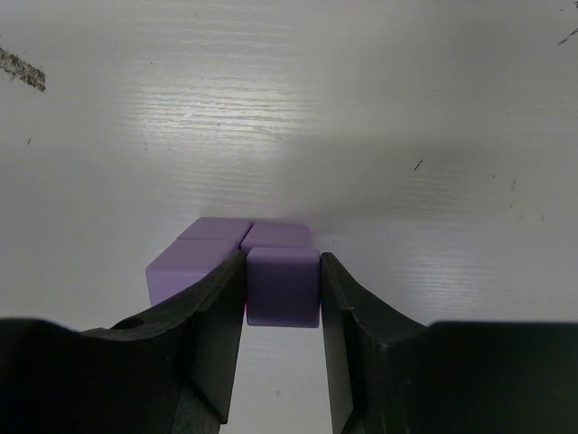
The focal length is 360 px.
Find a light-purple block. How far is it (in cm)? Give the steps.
Pixel: (284, 276)
Edge pixels: (282, 326), (284, 248)
Apparent size = sqrt((284 - 282)^2 + (326 - 248)^2) = 78 px
True size: about 3.1 cm
Depth = focal length * true size / apparent size = 360 * 3.1 / 78 = 14.3 cm
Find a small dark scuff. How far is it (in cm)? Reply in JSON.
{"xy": [19, 68], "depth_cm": 17.6}
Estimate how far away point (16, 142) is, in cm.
18.8
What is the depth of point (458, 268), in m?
0.18
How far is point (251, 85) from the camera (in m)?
0.17
